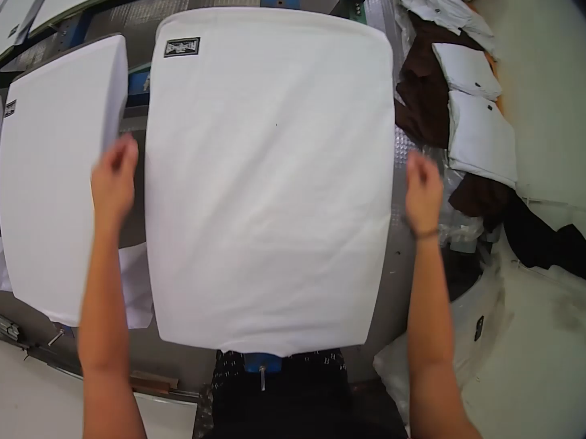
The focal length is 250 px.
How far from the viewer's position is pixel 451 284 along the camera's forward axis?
1.146 m

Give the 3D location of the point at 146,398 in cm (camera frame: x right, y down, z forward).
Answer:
(-104.3, 132.7, 122.2)

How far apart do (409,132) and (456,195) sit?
474mm

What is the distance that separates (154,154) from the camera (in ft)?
1.097

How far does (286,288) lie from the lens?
1.300ft

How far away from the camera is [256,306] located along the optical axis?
1.297 ft

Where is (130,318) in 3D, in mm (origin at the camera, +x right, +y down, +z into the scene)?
(-338, 210, 411)

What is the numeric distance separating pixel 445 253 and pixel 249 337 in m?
1.262

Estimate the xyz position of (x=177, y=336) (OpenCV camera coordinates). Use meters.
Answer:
(-0.211, 0.219, 0.386)

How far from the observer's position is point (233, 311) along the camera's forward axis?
39.0 cm

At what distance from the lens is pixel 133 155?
0.297 metres

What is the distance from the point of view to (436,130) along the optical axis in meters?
1.133

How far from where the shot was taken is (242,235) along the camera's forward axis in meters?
0.373

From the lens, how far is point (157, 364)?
1.252m

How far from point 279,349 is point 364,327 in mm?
171

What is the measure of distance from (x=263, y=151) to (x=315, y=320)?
298 mm
